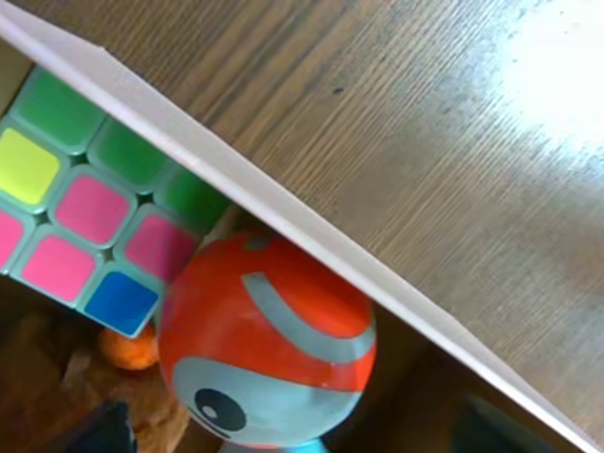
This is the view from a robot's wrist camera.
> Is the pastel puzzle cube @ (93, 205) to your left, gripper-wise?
yes
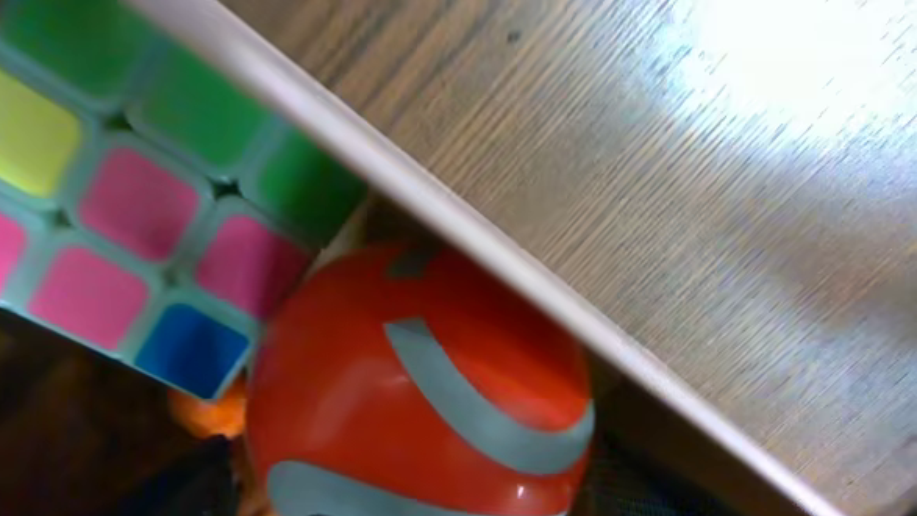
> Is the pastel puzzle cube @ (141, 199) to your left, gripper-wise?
yes
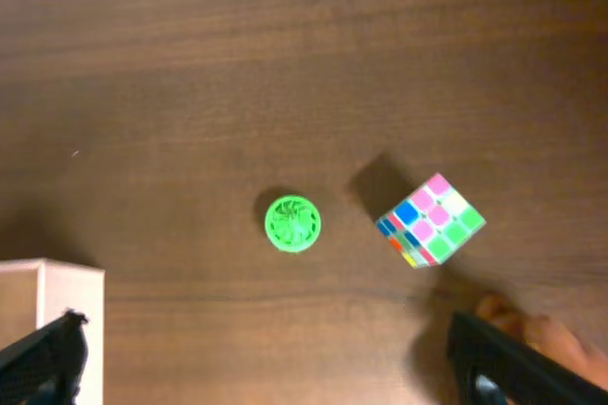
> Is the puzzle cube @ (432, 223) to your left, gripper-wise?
no
